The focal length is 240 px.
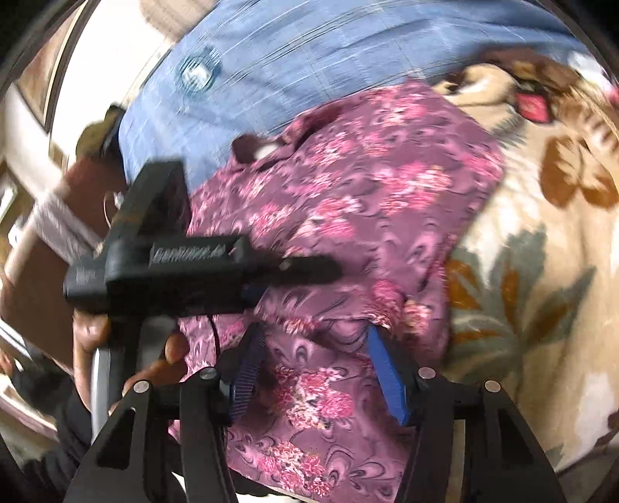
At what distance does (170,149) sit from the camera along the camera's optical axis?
51.2 centimetres

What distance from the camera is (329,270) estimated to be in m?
0.15

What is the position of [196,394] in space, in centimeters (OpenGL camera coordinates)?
(-3.8, -4.2, -6.2)

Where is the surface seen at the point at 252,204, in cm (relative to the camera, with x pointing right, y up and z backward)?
(-9.4, 9.2, -34.8)

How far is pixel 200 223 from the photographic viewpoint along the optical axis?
403 mm

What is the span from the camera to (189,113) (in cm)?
43.6

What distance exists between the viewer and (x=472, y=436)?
0.05m

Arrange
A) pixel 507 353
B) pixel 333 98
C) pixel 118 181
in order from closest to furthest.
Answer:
pixel 507 353 < pixel 333 98 < pixel 118 181

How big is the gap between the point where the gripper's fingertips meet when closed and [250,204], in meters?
0.28

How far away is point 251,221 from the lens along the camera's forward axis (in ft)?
1.04

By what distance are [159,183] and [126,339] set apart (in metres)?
0.10

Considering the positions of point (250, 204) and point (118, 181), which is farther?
point (118, 181)

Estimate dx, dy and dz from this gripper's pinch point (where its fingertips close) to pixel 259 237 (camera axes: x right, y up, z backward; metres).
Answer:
(-0.066, 0.069, -0.149)

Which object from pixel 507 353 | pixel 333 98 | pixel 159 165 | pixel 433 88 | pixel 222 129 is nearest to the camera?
pixel 507 353

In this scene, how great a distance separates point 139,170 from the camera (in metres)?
0.56

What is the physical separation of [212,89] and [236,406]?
0.58 metres

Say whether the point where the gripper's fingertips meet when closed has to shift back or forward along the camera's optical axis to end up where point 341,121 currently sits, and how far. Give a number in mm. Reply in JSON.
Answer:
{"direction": "forward", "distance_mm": 211}

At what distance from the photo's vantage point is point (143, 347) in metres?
0.10

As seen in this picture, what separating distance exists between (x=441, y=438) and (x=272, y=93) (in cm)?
51.1

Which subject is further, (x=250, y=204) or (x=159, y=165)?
(x=250, y=204)

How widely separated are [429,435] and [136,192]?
0.17m

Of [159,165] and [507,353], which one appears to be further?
[159,165]

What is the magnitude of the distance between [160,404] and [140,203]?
0.11 m

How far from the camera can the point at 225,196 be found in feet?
1.35

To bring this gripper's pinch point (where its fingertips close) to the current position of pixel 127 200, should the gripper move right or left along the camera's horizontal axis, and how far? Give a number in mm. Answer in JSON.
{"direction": "left", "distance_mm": 110}

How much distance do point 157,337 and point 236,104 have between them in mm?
484

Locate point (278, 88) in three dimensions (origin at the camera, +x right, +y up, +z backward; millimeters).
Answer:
(-67, 335, -359)
